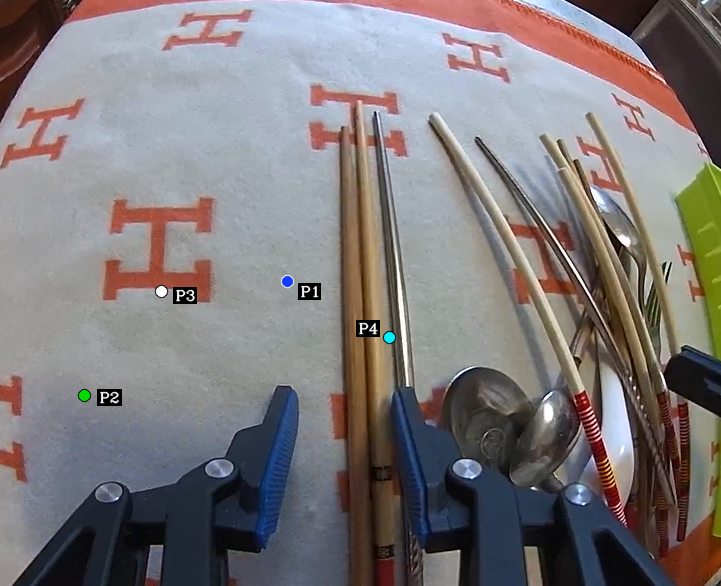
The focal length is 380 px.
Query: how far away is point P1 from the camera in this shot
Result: about 14.2 centimeters
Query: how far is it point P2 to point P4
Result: about 12.2 centimeters
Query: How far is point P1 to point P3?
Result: about 5.0 centimeters
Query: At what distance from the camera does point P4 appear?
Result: about 14.3 centimeters
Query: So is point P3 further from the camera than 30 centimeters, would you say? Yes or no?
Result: no
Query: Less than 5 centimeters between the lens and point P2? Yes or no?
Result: no
